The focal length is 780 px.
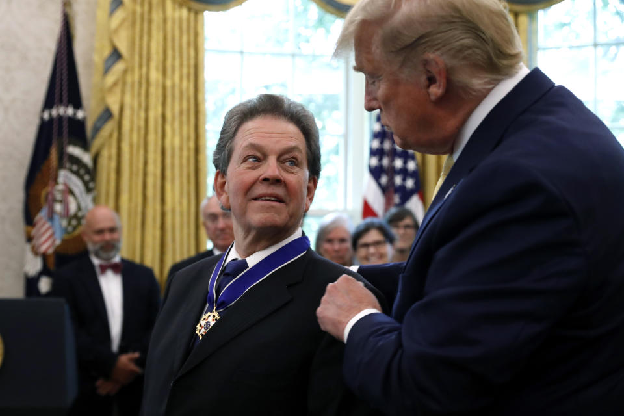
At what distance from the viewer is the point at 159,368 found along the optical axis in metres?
2.14

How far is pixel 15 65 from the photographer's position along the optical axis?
21.8ft

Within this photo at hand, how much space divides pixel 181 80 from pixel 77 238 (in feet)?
5.34

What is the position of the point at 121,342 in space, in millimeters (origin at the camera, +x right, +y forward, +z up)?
(-1317, 5363, -931)

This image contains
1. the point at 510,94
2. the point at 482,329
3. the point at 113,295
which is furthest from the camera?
the point at 113,295

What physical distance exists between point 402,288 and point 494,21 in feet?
1.95

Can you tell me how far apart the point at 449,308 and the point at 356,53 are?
0.64 meters

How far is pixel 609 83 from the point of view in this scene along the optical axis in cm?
748

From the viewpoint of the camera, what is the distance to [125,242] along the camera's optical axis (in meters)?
6.50

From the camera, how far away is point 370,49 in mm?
1723

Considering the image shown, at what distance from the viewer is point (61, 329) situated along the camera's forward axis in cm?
321

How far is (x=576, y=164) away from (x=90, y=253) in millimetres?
5001

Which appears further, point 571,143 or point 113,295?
point 113,295

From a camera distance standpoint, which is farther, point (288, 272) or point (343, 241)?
point (343, 241)

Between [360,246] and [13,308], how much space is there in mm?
2829

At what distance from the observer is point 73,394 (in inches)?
125

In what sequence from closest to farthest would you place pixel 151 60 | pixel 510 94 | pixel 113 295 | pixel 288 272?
pixel 510 94
pixel 288 272
pixel 113 295
pixel 151 60

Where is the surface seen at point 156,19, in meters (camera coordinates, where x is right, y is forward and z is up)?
(-1.33, 6.66, 1.62)

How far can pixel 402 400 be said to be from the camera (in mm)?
1458

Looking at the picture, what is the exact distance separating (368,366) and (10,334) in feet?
7.01

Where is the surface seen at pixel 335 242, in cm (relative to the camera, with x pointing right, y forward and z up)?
(17, 563, -25)

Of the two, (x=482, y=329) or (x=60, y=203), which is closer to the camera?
(x=482, y=329)

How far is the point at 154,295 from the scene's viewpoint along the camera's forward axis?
558 cm
